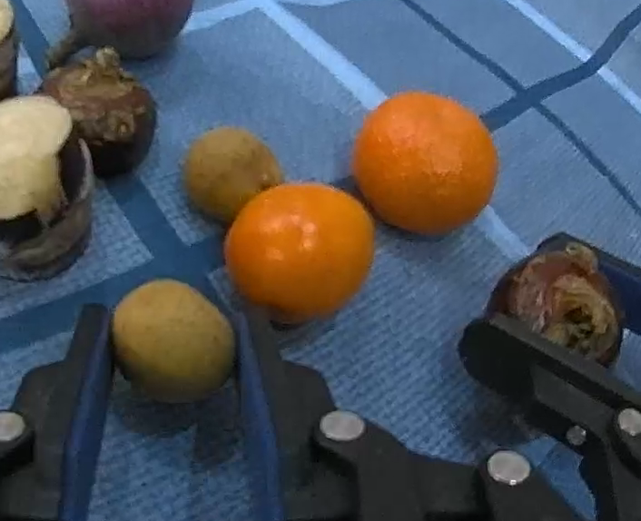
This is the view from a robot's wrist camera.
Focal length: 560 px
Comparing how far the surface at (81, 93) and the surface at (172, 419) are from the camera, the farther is the surface at (81, 93).
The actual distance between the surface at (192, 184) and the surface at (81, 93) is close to 4 centimeters.
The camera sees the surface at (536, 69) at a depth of 29 centimeters.
